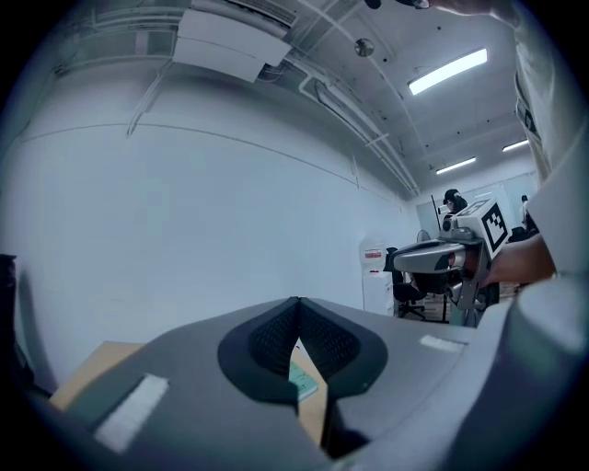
The spot at pixel x=360, y=115 or the spot at pixel x=216, y=119, which one's closer? The spot at pixel x=216, y=119 is in front.
Tell me the distance from the camera to the spot at pixel x=179, y=302. That's 56 centimetres.
Which one's nearer, the spot at pixel x=349, y=282 or the spot at pixel x=306, y=226? I'd say the spot at pixel x=306, y=226.
Can you tell me which is farther away, the spot at pixel x=245, y=242 or the spot at pixel x=270, y=186? I think the spot at pixel x=270, y=186.
